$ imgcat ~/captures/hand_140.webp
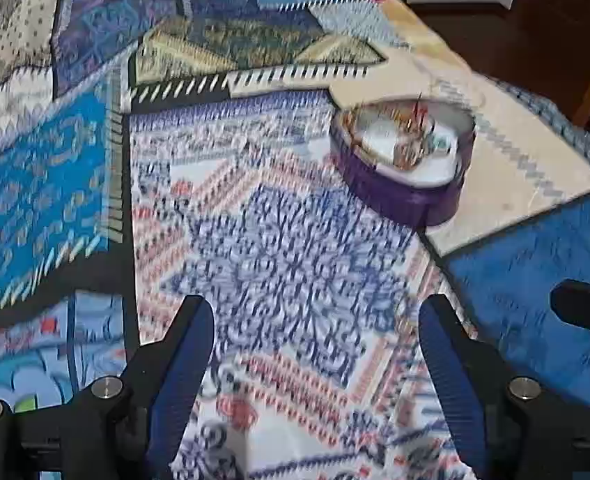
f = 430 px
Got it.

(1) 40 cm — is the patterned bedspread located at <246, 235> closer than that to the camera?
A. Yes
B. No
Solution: A
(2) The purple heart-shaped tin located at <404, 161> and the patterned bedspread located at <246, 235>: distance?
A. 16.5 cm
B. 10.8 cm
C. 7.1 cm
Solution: B
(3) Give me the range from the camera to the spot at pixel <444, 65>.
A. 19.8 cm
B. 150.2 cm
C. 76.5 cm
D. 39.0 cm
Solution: D
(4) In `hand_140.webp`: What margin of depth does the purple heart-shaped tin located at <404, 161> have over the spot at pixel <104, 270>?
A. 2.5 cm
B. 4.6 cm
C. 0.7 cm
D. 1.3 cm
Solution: B
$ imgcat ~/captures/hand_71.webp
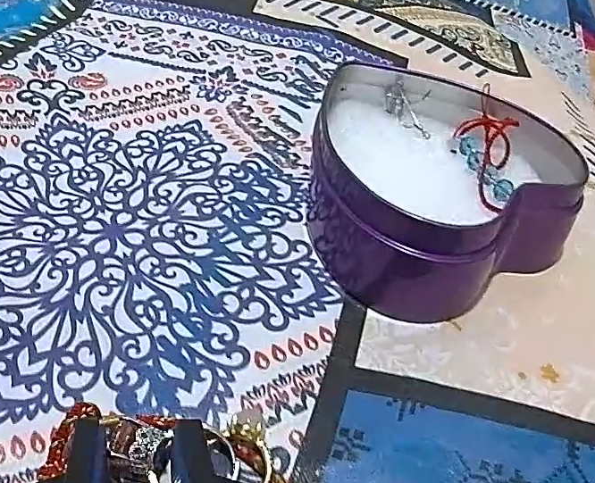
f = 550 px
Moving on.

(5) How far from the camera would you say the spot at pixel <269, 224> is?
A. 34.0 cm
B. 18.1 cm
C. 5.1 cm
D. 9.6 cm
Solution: B
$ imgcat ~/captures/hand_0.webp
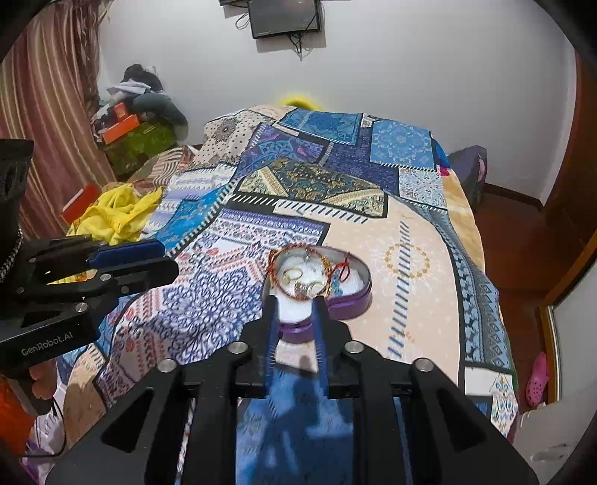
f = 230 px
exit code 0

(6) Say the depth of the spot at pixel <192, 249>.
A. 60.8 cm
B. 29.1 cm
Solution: B
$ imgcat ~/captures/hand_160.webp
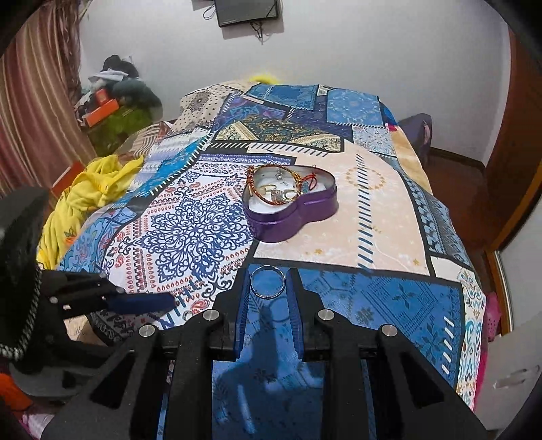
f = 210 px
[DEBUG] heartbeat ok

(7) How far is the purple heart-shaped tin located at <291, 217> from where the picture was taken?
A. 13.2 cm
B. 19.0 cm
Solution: B
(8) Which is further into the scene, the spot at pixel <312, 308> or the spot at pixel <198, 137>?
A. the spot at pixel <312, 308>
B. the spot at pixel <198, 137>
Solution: B
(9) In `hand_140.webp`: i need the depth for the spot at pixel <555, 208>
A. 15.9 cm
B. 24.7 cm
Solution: B
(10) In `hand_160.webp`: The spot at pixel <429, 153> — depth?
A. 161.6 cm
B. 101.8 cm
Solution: B
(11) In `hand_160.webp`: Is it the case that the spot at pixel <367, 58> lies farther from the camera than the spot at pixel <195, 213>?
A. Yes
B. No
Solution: A
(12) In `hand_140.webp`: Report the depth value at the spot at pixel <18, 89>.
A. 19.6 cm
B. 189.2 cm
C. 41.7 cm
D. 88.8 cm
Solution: C
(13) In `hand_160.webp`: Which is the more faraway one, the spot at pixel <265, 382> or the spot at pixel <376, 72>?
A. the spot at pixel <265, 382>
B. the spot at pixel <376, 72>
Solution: B
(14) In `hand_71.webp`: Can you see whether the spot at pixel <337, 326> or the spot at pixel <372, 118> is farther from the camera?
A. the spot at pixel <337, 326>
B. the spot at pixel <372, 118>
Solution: B
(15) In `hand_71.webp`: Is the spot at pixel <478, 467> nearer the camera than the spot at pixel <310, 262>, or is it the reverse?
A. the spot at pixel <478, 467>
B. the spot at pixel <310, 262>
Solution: A
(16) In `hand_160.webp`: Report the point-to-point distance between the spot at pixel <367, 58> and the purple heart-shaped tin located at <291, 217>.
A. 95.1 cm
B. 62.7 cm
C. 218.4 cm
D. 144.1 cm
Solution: D
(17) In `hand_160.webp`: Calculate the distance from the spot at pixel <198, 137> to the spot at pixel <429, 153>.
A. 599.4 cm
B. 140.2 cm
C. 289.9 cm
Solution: B
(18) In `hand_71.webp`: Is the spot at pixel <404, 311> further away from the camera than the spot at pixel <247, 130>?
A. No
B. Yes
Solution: A
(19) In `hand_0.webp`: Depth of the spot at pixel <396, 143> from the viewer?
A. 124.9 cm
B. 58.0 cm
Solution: B
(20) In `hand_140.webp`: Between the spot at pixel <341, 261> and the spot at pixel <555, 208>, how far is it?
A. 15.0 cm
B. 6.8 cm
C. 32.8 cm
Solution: A
